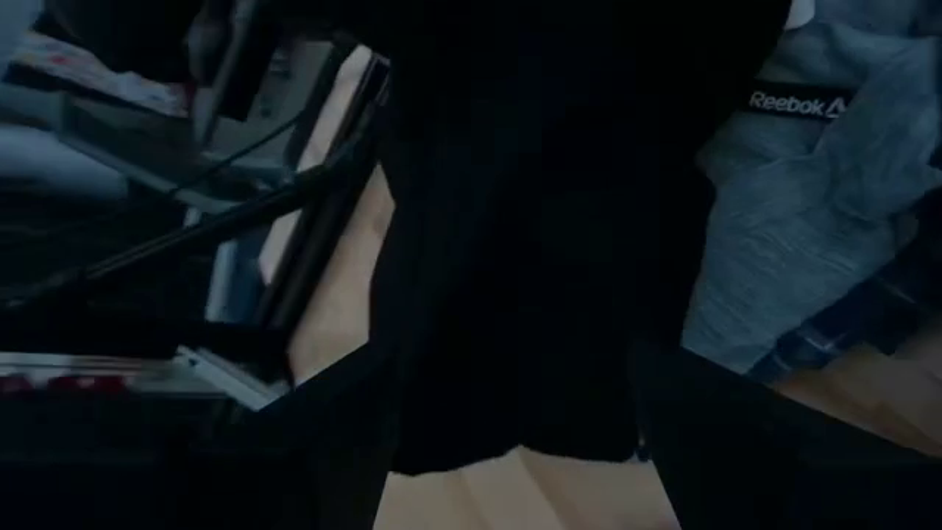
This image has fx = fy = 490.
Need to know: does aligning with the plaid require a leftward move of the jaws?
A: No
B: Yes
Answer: A
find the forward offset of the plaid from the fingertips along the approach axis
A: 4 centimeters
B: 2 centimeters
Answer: A
